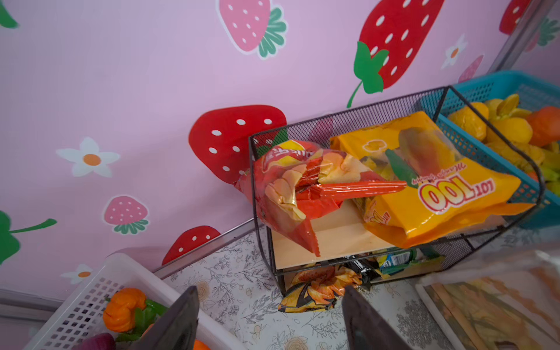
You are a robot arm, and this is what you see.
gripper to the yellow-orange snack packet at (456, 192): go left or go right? Right, judging by the image.
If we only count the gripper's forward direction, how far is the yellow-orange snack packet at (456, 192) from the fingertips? Roughly 0.104 m.
